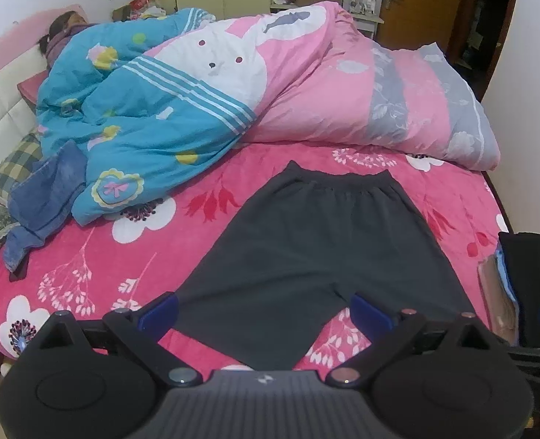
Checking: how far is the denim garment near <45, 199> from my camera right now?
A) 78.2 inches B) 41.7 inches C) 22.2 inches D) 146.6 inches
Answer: C
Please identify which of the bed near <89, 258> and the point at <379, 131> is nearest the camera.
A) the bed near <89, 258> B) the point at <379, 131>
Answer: A
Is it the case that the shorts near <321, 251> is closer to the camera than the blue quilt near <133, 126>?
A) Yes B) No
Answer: A
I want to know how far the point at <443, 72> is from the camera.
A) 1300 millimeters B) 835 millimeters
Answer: B
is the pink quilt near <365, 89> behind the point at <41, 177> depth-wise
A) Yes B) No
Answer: A
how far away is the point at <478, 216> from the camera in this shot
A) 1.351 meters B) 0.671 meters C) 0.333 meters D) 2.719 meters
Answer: B
